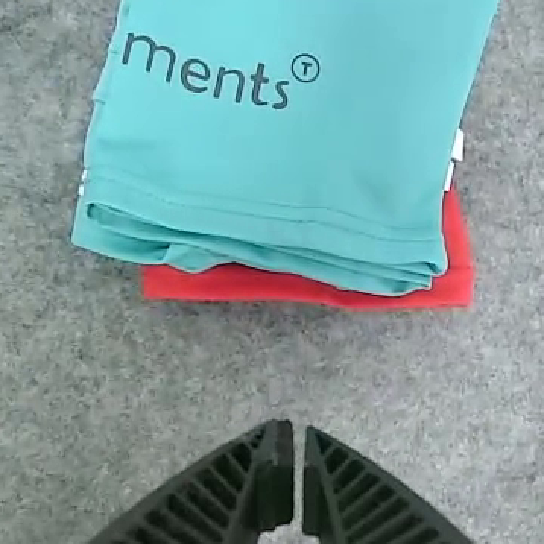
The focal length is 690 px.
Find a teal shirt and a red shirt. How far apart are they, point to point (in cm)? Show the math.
Teal shirt: pixel (297, 117), depth ≈ 27.3 cm
Red shirt: pixel (297, 284), depth ≈ 27.9 cm
Offset in the image plane ≈ 6.6 cm
Depth offset = 27.9 - 27.3 = 0.6 cm
Distance = sqrt(offset in the image plane^2 + depth offset^2) = sqrt(6.6^2 + 0.6^2) = 6.6 cm
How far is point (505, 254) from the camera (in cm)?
34.7
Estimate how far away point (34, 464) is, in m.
0.277
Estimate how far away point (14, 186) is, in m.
0.278
